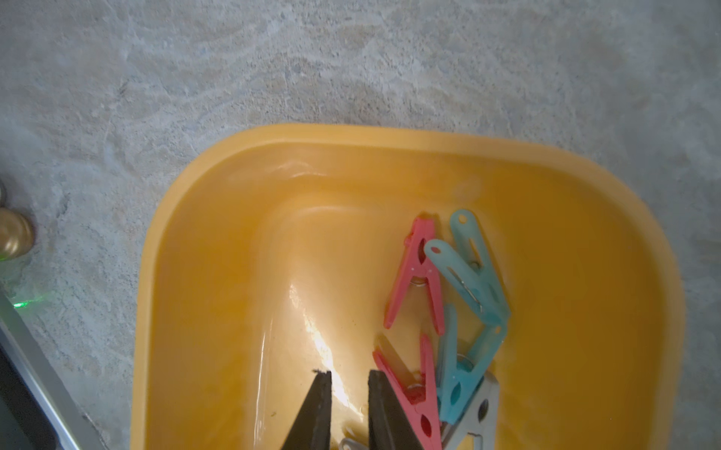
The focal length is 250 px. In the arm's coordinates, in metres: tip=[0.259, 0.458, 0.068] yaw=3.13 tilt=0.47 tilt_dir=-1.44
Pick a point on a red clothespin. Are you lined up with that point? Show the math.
Red clothespin: at (417, 266)
Where the gripper would land: (356, 336)
Offset right in the image ≈ 0.031 m
Offset up in the image ≈ 0.038 m
Image right, in the arm's axes = (cos(yaw), sin(yaw)) = (cos(3.13), sin(3.13)) = (-1.000, 0.012)
Image up, in the arm's axes = (-sin(yaw), cos(yaw)) = (-0.012, -1.000)
Move = offset right · image right + offset up · image up = 0.031 · (-1.000, 0.012) + 0.038 · (-0.012, -1.000) = (-0.031, -0.038) m
Target = tip + move = (0.259, 0.458) + (-0.031, -0.038) = (0.228, 0.420) m
Distance to move = √((-0.031)² + (-0.038)²) = 0.049 m
Lined up (within 0.02 m)? 0.049 ≥ 0.02, so no
